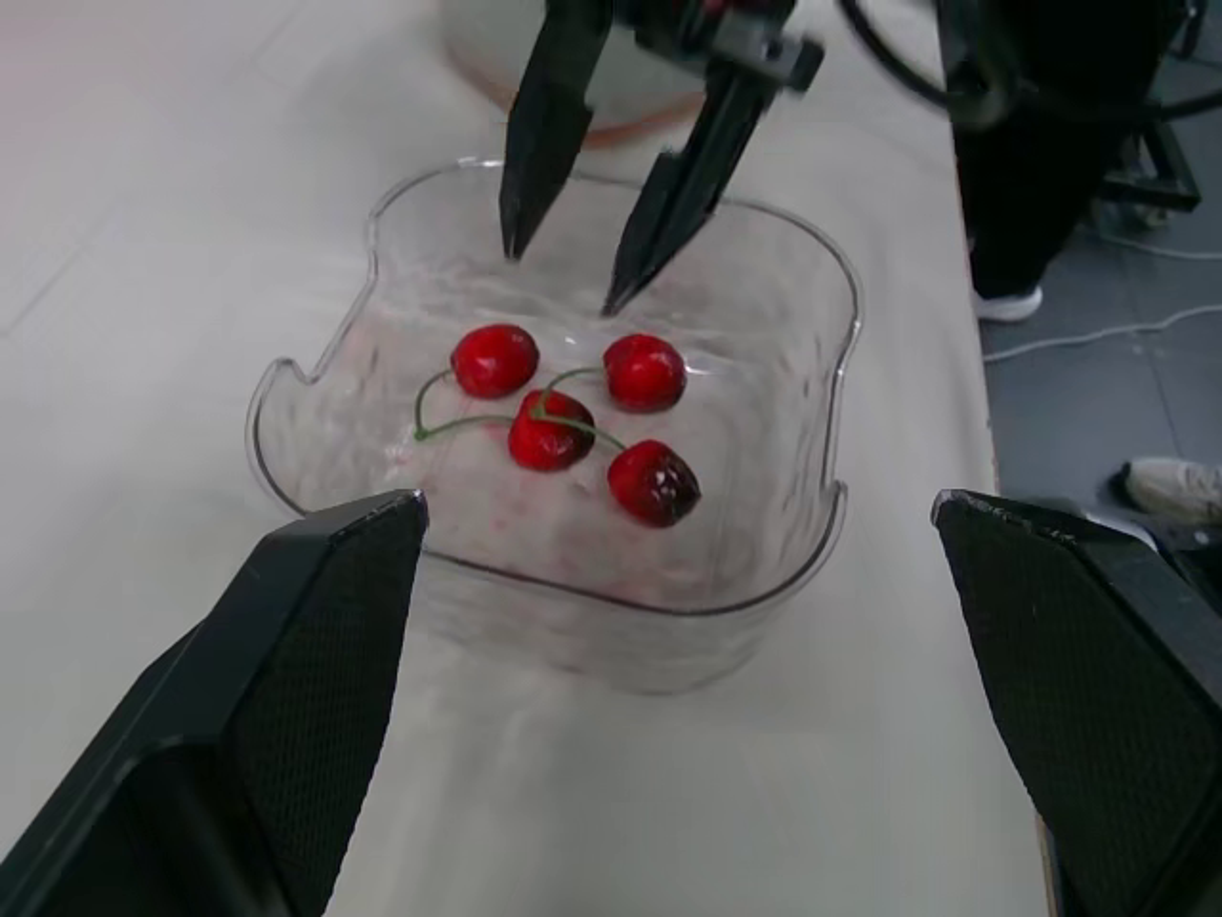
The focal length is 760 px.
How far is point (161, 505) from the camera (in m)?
0.248
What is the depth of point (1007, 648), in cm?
8.4
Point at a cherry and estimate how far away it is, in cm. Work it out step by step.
Location: (493, 362)
Edges: (456, 379), (533, 341)
Span in pixels = sqrt((533 - 456)^2 + (379 - 341)^2) = 86 px
Physical span ≈ 3.2 cm
Distance = focal length * physical span / span in pixels = 760 * 3.2 / 86 = 28.3 cm
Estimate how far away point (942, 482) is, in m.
0.282
